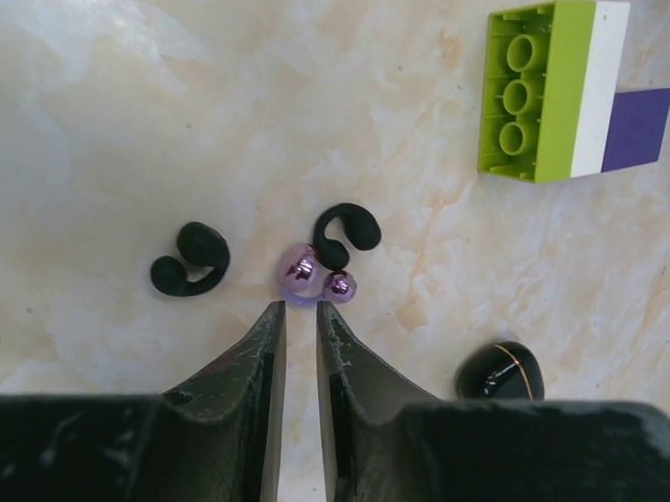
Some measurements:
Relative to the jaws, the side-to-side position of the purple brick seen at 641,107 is 14.1 centimetres to the right.
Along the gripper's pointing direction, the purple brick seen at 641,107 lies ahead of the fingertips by 8.6 centimetres.
